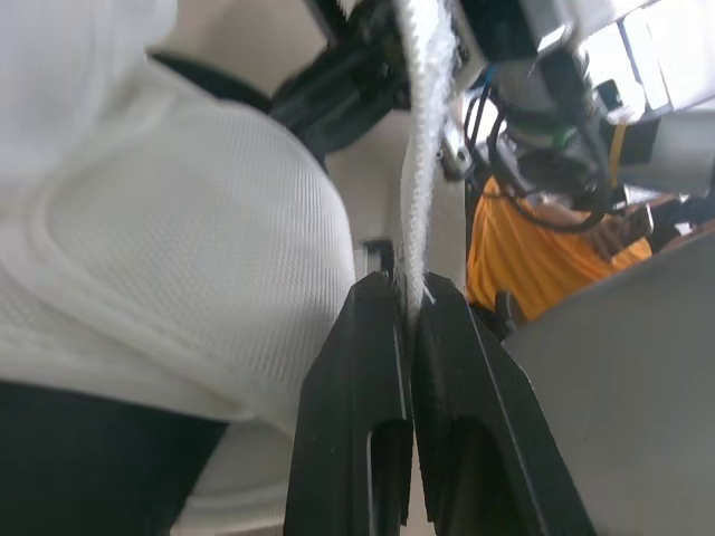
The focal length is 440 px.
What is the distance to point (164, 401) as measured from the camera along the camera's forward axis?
0.068 meters

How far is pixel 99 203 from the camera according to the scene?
0.088 m

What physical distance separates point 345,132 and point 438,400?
0.130 metres

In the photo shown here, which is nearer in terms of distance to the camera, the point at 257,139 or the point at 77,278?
the point at 77,278

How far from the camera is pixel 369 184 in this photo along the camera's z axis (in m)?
0.259

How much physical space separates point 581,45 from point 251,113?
11.2 centimetres

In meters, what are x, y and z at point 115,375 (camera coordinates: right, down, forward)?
(-0.038, 0.017, 0.068)

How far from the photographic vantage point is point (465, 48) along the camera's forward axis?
17.2cm

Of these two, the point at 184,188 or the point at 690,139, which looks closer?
the point at 184,188

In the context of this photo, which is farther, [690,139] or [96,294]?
[690,139]

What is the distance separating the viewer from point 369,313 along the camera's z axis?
71 millimetres

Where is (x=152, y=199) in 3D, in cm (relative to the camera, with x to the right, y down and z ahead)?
(-4.4, -1.4, 9.3)

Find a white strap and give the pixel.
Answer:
[423, 134]

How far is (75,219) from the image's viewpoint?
8.2 cm

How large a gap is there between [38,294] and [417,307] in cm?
6.1

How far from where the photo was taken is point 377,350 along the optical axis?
0.064 metres

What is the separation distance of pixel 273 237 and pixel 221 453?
1.84 inches

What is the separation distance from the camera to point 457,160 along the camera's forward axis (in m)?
0.199
